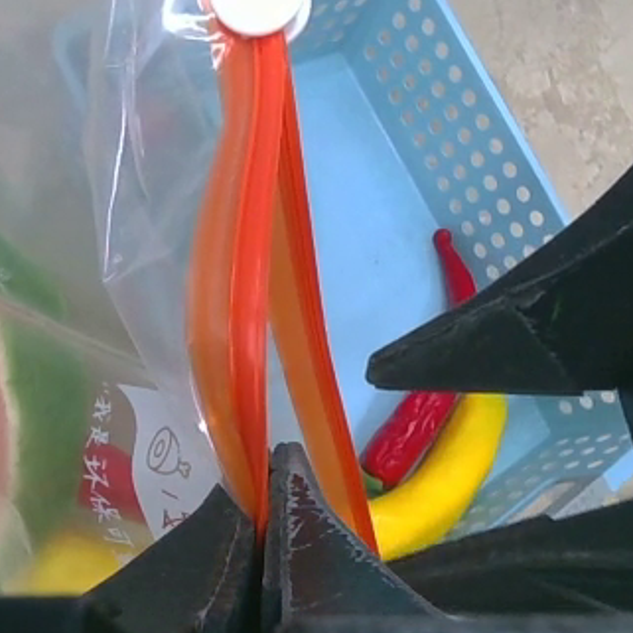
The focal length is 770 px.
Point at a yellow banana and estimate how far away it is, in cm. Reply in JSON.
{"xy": [428, 501], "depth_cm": 37.2}
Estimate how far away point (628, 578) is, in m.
0.160
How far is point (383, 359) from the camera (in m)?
0.222
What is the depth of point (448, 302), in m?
0.448
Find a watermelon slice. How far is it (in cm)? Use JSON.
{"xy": [2, 387], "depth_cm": 25.8}
